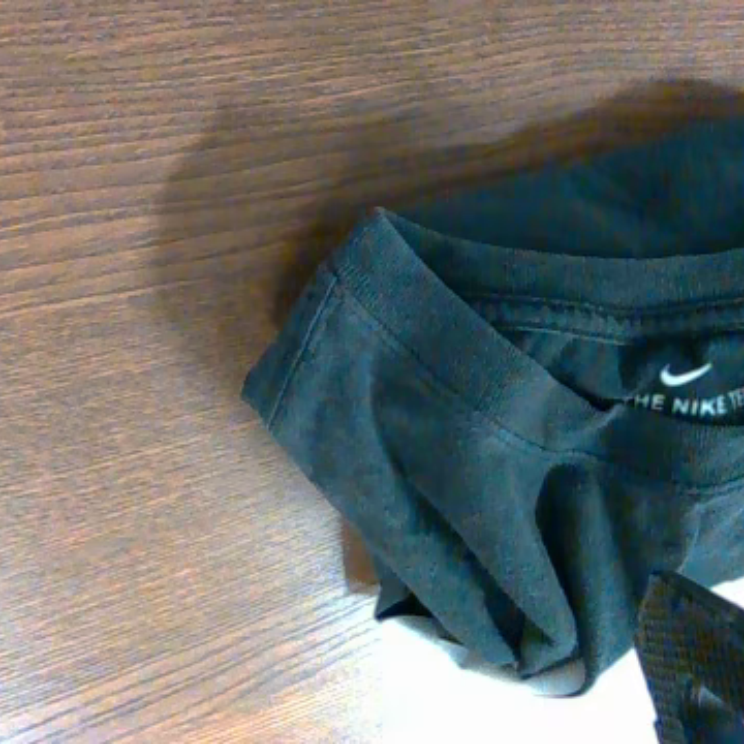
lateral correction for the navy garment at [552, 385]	Right 6.6 cm.
